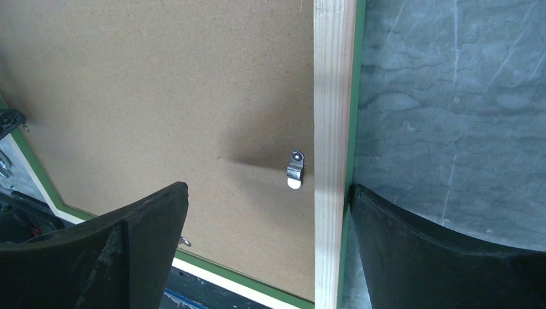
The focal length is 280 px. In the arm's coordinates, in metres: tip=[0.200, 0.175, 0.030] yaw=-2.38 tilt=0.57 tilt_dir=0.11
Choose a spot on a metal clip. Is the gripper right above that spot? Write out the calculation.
Metal clip: at (294, 170)
Where the gripper would land: (280, 173)
Gap right in the image ~ 0.009 m
Gap up in the image ~ 0.005 m
Image right, in the arm's axes = (cos(yaw), sin(yaw)) = (cos(-2.38), sin(-2.38)) = (-0.724, -0.690)
Image up, in the arm's axes = (-sin(yaw), cos(yaw)) = (0.690, -0.724)
Move = gap right * image right + gap up * image up = 0.009 * (-0.724, -0.690) + 0.005 * (0.690, -0.724) = (-0.003, -0.010) m
New position = tip + move = (0.200, 0.175) + (-0.003, -0.010) = (0.197, 0.165) m
Distance to move = sqrt((-0.003)**2 + (-0.010)**2) = 0.010 m
Lined up (within 0.02 m)? 0.010 < 0.02, so yes
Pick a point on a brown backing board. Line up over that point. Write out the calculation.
Brown backing board: at (160, 87)
Where the gripper would land: (280, 173)
Gap right in the image ~ -0.079 m
Gap up in the image ~ 0.040 m
Image right, in the arm's axes = (cos(yaw), sin(yaw)) = (cos(-2.38), sin(-2.38)) = (-0.724, -0.690)
Image up, in the arm's axes = (-sin(yaw), cos(yaw)) = (0.690, -0.724)
Move = gap right * image right + gap up * image up = -0.079 * (-0.724, -0.690) + 0.040 * (0.690, -0.724) = (0.085, 0.026) m
New position = tip + move = (0.200, 0.175) + (0.085, 0.026) = (0.285, 0.201) m
Distance to move = sqrt(0.085**2 + 0.026**2) = 0.089 m
Lined up already (within 0.02 m)? 0.089 >= 0.02, so no
